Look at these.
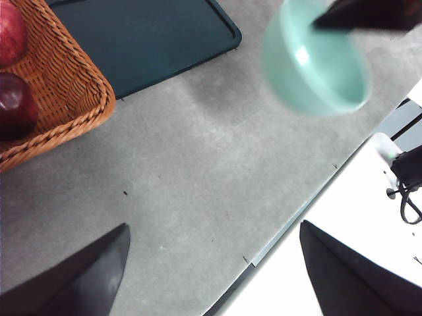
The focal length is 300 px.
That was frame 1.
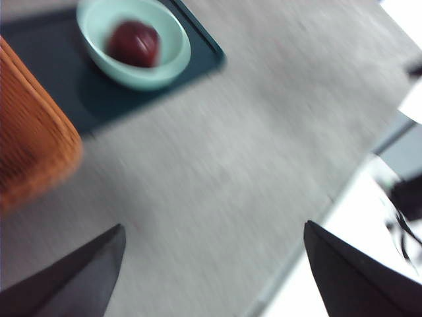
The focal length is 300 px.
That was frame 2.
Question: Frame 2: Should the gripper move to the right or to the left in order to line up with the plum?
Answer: left

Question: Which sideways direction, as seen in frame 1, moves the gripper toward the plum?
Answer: left

